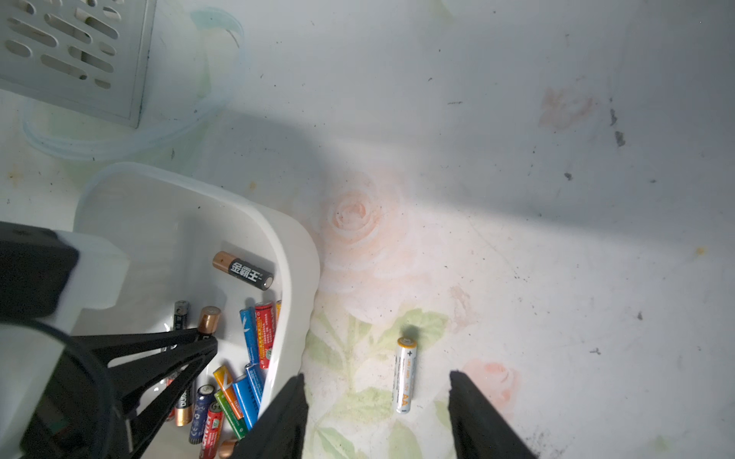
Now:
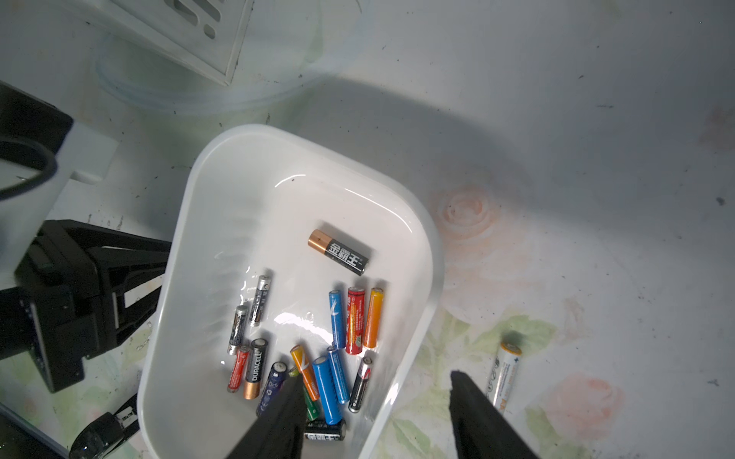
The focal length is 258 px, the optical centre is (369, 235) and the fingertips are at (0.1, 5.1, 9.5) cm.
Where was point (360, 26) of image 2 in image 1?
[240, 59]
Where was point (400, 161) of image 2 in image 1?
[289, 177]
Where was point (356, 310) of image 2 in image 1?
[263, 324]
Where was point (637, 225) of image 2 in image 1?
[501, 209]
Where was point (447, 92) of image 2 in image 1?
[320, 108]
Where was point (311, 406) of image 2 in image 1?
[238, 425]
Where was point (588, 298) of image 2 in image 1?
[471, 284]
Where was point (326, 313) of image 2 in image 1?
[240, 330]
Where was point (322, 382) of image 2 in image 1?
[242, 400]
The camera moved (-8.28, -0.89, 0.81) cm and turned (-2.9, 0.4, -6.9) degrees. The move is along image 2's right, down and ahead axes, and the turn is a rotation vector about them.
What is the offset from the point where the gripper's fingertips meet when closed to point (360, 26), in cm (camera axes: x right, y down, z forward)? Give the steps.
In image 1: (240, 59)
Lens distortion: small
Corrected for the turn = (240, 59) rotated by (2.9, -0.4, 6.9) degrees = (257, 23)
Disparity in x = 257 - 360 = -103 px
Pixels from centre = 257 - 369 = -112 px
Depth = (focal length * move right - pixels from centre * move ahead) / disparity = (258 * (-8.28) - (-112) * 0.81) / (-103) = (-2136.24 - (-90.72)) / (-103) = -2045.52 / (-103) = 19.9 cm
Right of the camera: about -0.7 cm
Down from the camera: about -15.1 cm
From the fingertips = (right, down, depth) - fingertips = (-0.7, -15.1, 19.9) - (0.1, 5.1, 9.5) = (-0.8, -20.2, 10.4) cm
Would closing now pinch that exact spot? no
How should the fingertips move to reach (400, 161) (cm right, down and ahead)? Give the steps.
In image 1: (289, 177)
Lens distortion: small
Corrected for the turn = (289, 177) rotated by (2.9, -0.4, 6.9) degrees = (294, 153)
Disparity in x = 294 - 400 = -106 px
Pixels from centre = 294 - 369 = -75 px
Depth = (focal length * move right - pixels from centre * move ahead) / disparity = (258 * (-8.28) - (-75) * 0.81) / (-106) = (-2136.24 - (-60.75)) / (-106) = -2075.49 / (-106) = 19.6 cm
Right of the camera: about 2.4 cm
Down from the camera: about -5.3 cm
From the fingertips = (right, down, depth) - fingertips = (2.4, -5.3, 19.6) - (0.1, 5.1, 9.5) = (2.3, -10.4, 10.1) cm
Would closing now pinch that exact spot? no
